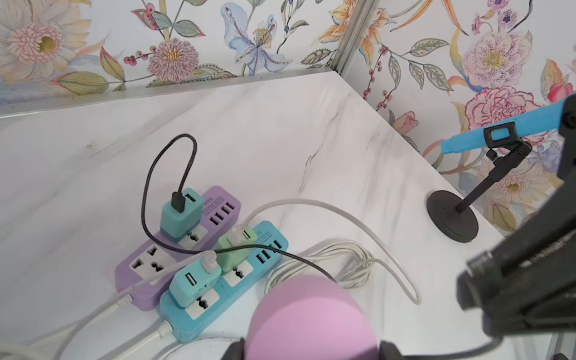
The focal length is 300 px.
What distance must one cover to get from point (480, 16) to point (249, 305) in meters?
0.674

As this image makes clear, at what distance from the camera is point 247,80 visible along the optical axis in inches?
27.40

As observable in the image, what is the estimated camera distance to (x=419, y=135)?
0.765 metres

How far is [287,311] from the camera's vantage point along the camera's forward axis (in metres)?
0.081

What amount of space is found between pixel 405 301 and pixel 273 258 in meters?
0.214

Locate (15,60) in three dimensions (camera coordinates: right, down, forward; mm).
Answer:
(-352, -146, 438)

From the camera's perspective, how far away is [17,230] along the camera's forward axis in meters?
0.350

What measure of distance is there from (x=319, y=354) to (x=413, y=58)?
78.4cm

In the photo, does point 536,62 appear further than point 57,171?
Yes

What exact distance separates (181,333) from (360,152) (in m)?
0.462

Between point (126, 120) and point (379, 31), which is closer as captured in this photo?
point (126, 120)

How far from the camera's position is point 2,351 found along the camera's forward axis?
0.282 metres

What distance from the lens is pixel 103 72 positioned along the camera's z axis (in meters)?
0.515

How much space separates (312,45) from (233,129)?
358mm

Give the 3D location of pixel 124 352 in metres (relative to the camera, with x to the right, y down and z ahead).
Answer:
(-0.153, 0.154, 0.300)

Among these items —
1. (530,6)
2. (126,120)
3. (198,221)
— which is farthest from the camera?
(530,6)

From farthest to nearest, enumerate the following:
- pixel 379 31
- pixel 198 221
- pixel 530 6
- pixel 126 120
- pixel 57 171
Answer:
pixel 379 31 → pixel 530 6 → pixel 126 120 → pixel 57 171 → pixel 198 221

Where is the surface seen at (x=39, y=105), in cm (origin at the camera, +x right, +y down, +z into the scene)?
(-34.4, -9.7, 46.3)

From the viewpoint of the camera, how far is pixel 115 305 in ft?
1.078

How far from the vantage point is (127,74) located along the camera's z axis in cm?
54.1

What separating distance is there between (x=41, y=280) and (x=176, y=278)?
0.488 feet

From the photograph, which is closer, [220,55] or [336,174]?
[336,174]

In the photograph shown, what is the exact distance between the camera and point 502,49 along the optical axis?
0.584m
